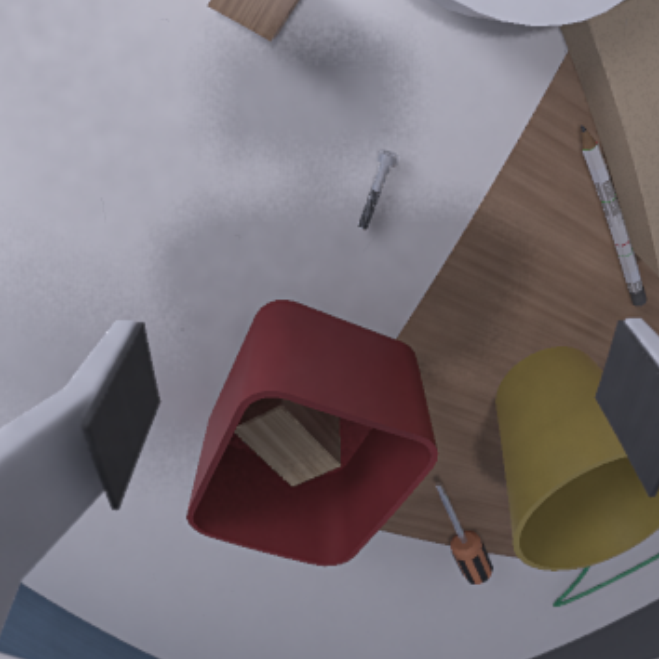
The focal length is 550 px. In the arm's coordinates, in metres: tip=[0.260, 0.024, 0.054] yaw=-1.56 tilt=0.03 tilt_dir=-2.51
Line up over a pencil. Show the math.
Pencil: at (613, 216)
Spot straight below the gripper: (351, 150)
Error right in the picture ≈ 0.127 m
Error up in the picture ≈ -0.025 m
Picture right, in the arm's axes = (cos(yaw), sin(yaw)) = (cos(-1.56), sin(-1.56)) = (0.011, -1.000)
Picture up, in the arm's axes = (-sin(yaw), cos(yaw)) = (1.000, 0.011)
Move = error right × picture right + error up × picture up = 0.127 × (0.011, -1.000) + (-0.025) × (1.000, 0.011) = (-0.024, -0.127) m
Goal = tip + move = (0.260, 0.024) + (-0.024, -0.127) = (0.236, -0.103) m
Length of the move = √((-0.024)² + (-0.127)²) = 0.129 m
Lined up to begin with (within 0.02 m)? 0.129 ≥ 0.02, so no
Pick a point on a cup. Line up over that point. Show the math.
Cup: at (559, 449)
Spot straight below the gripper: (351, 150)
Error right in the picture ≈ 0.089 m
Error up in the picture ≈ -0.106 m
Picture right, in the arm's axes = (cos(yaw), sin(yaw)) = (cos(-1.56), sin(-1.56)) = (0.011, -1.000)
Picture up, in the arm's axes = (-sin(yaw), cos(yaw)) = (1.000, 0.011)
Move = error right × picture right + error up × picture up = 0.089 × (0.011, -1.000) + (-0.106) × (1.000, 0.011) = (-0.105, -0.090) m
Goal = tip + move = (0.260, 0.024) + (-0.105, -0.090) = (0.155, -0.066) m
Length of the move = √((-0.105)² + (-0.090)²) = 0.138 m
Lined up to begin with (within 0.02 m)? 0.138 ≥ 0.02, so no
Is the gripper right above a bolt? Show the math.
Bolt: at (378, 183)
Spot straight below the gripper: (351, 150)
Error right in the picture ≈ 0.011 m
Error up in the picture ≈ -0.012 m
Picture right, in the arm's axes = (cos(yaw), sin(yaw)) = (cos(-1.56), sin(-1.56)) = (0.011, -1.000)
Picture up, in the arm's axes = (-sin(yaw), cos(yaw)) = (1.000, 0.011)
Move = error right × picture right + error up × picture up = 0.011 × (0.011, -1.000) + (-0.012) × (1.000, 0.011) = (-0.012, -0.011) m
Goal = tip + move = (0.260, 0.024) + (-0.012, -0.011) = (0.248, 0.013) m
Length of the move = √((-0.012)² + (-0.011)²) = 0.016 m
Lined up (within 0.02 m)? 0.016 < 0.02, so yes
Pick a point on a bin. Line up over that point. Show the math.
Bin: at (334, 382)
Spot straight below the gripper: (351, 150)
Error right in the picture ≈ -0.009 m
Error up in the picture ≈ -0.084 m
Picture right, in the arm's axes = (cos(yaw), sin(yaw)) = (cos(-1.56), sin(-1.56)) = (0.011, -1.000)
Picture up, in the arm's axes = (-sin(yaw), cos(yaw)) = (1.000, 0.011)
Move = error right × picture right + error up × picture up = -0.009 × (0.011, -1.000) + (-0.084) × (1.000, 0.011) = (-0.084, 0.008) m
Goal = tip + move = (0.260, 0.024) + (-0.084, 0.008) = (0.176, 0.032) m
Length of the move = √((-0.084)² + 0.008²) = 0.084 m
Lined up to begin with (within 0.02 m)? 0.084 ≥ 0.02, so no
